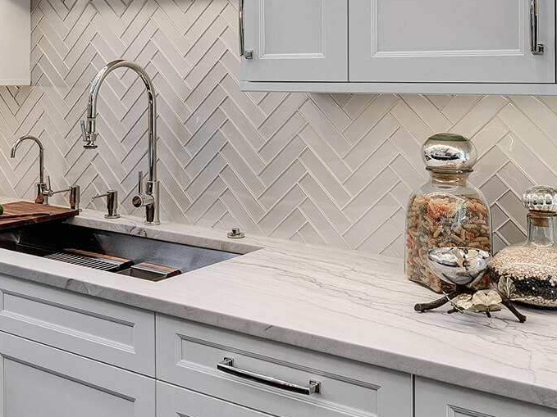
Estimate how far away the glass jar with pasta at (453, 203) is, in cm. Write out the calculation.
Edges: (440, 133), (437, 292)
Physical size: about 35.8 cm
Apparent size = sqrt((440 - 437)^2 + (292 - 133)^2) = 159 px
Focal length: about 860 px
Distance = focal length * physical size / apparent size = 860 * 35.8 / 159 = 193.6 cm
